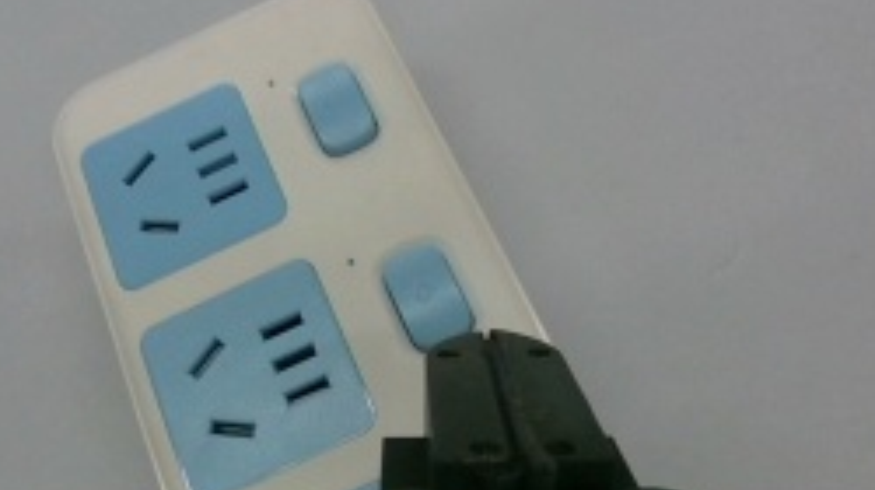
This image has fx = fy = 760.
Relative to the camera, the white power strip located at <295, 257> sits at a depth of 14cm.
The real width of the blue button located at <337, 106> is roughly 1cm.
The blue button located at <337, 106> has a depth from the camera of 14cm.
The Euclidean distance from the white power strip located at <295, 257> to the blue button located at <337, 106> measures 3cm.
